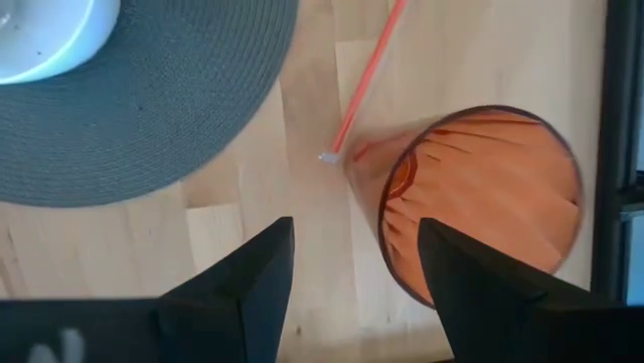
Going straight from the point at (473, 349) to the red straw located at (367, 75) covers 25.1 centimeters.
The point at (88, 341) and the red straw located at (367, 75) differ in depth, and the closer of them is the point at (88, 341).
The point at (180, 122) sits 27.1 centimeters from the camera.
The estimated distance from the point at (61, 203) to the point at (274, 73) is 20.7 centimeters.
